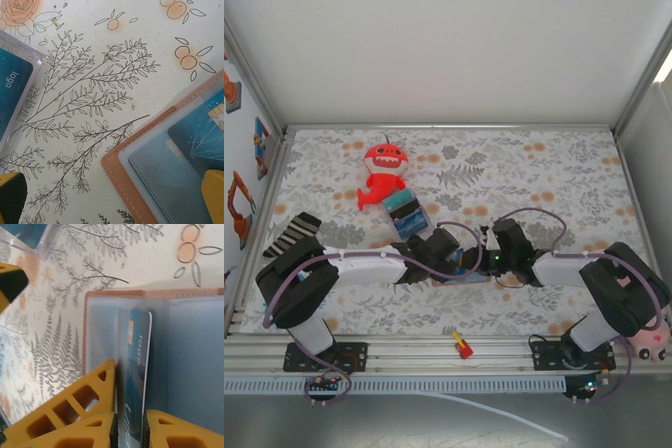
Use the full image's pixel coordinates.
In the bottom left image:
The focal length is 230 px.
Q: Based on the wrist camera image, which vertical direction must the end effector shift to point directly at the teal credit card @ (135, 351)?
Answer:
up
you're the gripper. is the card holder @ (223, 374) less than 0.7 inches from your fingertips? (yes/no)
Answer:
no
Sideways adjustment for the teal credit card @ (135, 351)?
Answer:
0.1 inches to the right
